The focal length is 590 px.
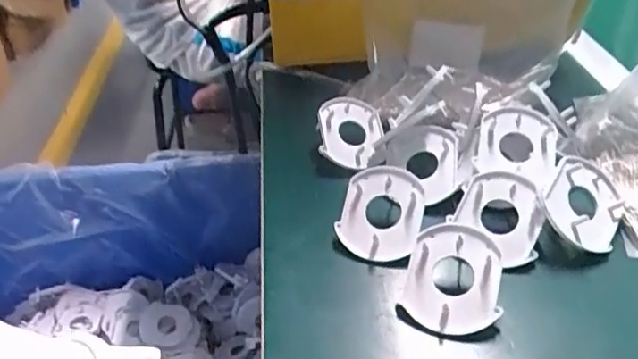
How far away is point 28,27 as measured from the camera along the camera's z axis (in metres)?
2.224

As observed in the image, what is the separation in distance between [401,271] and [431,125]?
138 millimetres

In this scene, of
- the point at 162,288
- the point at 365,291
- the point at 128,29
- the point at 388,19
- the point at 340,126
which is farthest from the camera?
the point at 128,29

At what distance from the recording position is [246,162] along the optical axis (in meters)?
0.777

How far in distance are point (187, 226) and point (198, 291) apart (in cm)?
10.4

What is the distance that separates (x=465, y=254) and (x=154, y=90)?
123.7 cm

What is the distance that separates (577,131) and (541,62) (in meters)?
0.100

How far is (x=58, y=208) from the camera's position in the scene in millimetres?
776

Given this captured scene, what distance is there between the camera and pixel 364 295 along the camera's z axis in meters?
0.393

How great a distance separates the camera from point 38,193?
76.6cm

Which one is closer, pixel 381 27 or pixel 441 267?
pixel 441 267

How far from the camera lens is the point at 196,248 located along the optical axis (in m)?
0.831

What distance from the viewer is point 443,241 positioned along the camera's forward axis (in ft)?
1.258

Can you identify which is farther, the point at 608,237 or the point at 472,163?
the point at 472,163

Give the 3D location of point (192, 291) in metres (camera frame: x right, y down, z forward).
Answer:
(-0.183, 0.162, 0.850)

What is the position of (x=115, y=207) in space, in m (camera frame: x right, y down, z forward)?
(-0.272, 0.038, 0.785)

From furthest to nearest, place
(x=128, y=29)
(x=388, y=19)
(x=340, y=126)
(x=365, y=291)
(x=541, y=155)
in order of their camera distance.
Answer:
(x=128, y=29)
(x=388, y=19)
(x=340, y=126)
(x=541, y=155)
(x=365, y=291)

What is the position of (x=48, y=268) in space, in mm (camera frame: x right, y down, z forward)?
(-379, 125, 822)

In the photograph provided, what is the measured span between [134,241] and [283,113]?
0.956 ft

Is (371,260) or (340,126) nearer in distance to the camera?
(371,260)

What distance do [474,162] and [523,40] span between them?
0.220 metres

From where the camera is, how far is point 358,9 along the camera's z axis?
26.61 inches

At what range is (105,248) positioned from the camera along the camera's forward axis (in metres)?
0.815
